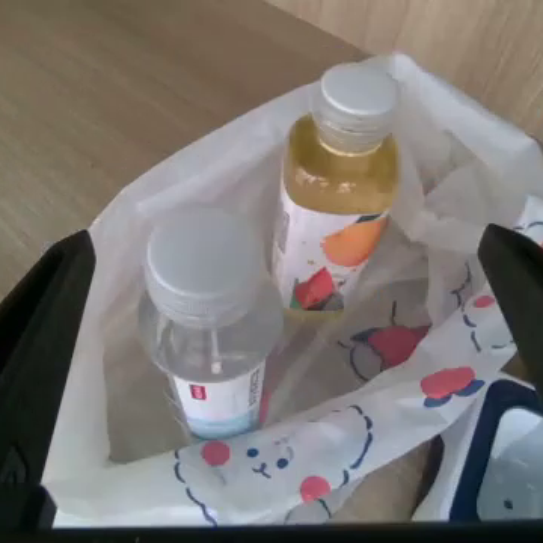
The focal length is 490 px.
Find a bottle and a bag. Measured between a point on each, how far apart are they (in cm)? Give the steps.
Bottle: at (340, 174), depth ≈ 24.5 cm
Bag: at (359, 401), depth ≈ 23.3 cm
Gap across the image ≈ 11.1 cm
Depth gap = 24.5 - 23.3 = 1.2 cm
Distance = √(gap across the image² + depth gap²) = √(11.1² + 1.2²) = 11.2 cm
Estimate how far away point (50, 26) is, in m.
0.56
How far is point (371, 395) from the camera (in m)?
0.23
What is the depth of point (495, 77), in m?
0.46
